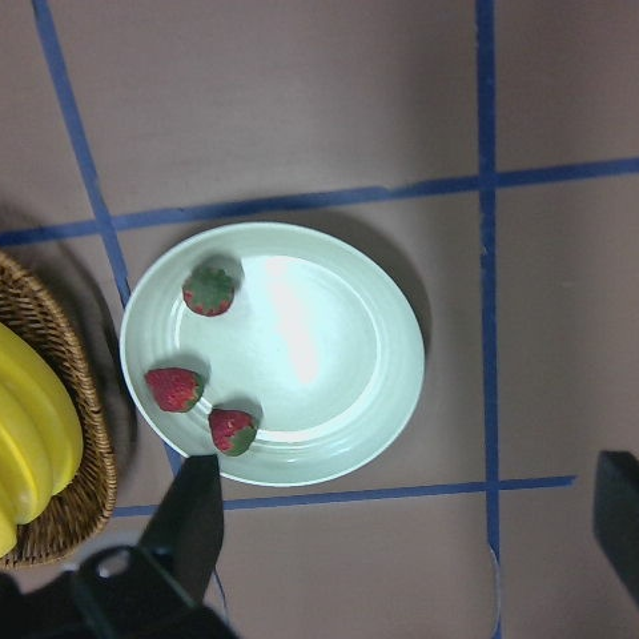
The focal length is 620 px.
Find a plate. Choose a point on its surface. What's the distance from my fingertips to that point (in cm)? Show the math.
Where the fingertips would meet: at (406, 469), depth ~ 15.9 cm
Plate: at (314, 352), depth ~ 42.0 cm
Ahead = object depth - fingertip depth = 42.0 - 15.9 = 26.1 cm
Right of the fingertips ~ -4.3 cm
Down from the fingertips ~ -1.6 cm
Distance = sqrt(ahead**2 + right**2 + down**2) = sqrt(26.1**2 + (-4.3)**2 + (-1.6)**2) = 26.5 cm
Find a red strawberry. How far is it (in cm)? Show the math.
Position in the image: (175, 386)
Edge pixels: (151, 390), (203, 390)
Size in the image = 203 - 151 = 52 px
Physical size ~ 3.4 cm
Distance = focal length * physical size / size in the image = 620 * 3.4 / 52 = 40.5 cm
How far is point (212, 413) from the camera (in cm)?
43.6
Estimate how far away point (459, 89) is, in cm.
34.8
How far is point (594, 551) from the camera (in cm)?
49.7
